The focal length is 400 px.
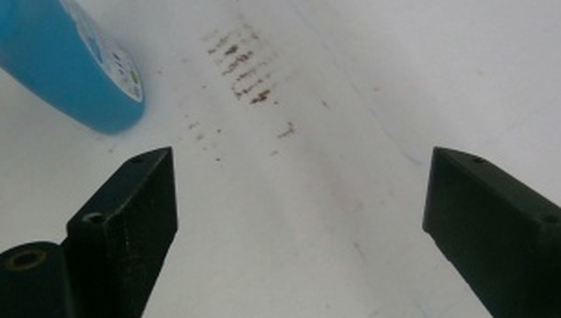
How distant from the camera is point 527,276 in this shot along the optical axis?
0.074 metres

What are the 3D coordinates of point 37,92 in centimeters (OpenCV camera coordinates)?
(-13.5, -3.7, 21.3)

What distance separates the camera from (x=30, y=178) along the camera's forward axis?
0.294 m

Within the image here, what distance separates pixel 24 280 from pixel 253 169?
0.226 meters

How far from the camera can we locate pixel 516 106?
28.4 cm

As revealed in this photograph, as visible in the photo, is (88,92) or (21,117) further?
(21,117)

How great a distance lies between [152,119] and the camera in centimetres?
29.8

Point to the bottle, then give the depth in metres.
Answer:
(15, 22), 0.162 metres

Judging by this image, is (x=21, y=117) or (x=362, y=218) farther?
(x=21, y=117)

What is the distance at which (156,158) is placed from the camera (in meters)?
0.100

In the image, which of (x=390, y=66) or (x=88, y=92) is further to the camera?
(x=390, y=66)

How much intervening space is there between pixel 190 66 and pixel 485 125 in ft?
0.718

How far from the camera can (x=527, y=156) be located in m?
0.276

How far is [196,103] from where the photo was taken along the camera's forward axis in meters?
0.298

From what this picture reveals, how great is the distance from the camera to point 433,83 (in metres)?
0.291

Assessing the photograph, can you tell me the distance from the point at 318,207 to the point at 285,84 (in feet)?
0.307

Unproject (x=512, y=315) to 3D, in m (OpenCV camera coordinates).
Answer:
(0.044, 0.030, 0.077)

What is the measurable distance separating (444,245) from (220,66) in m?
0.238
